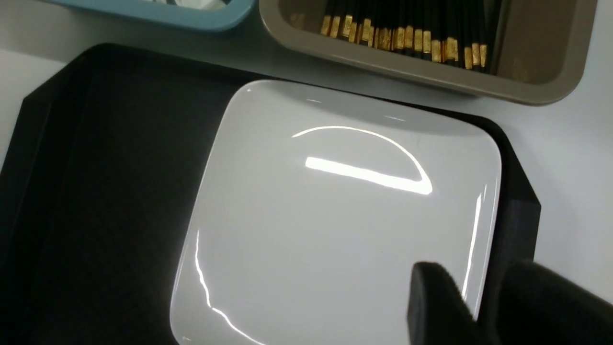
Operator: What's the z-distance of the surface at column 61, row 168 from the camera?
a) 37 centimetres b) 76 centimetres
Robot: a) 37 centimetres
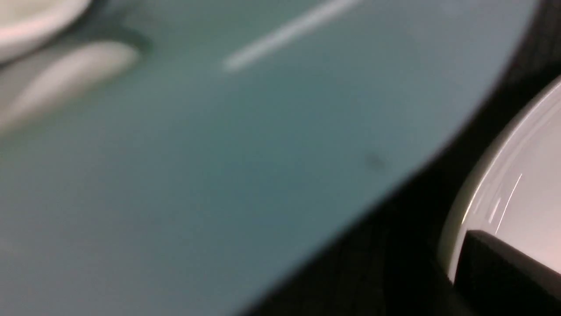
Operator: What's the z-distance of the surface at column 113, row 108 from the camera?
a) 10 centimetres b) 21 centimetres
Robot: a) 10 centimetres
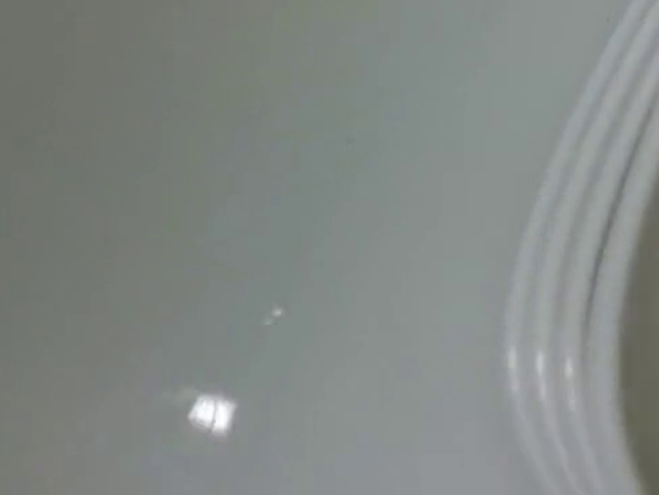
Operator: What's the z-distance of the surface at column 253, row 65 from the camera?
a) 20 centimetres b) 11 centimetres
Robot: a) 20 centimetres
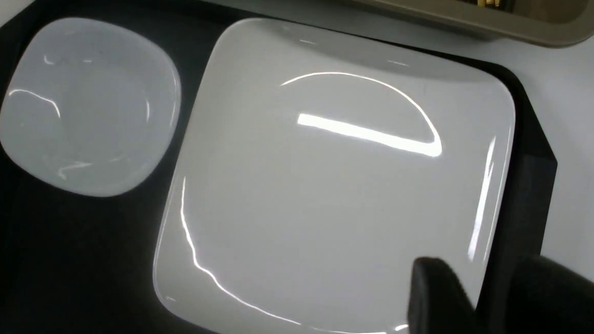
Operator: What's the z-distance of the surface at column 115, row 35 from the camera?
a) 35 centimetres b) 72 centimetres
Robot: a) 35 centimetres
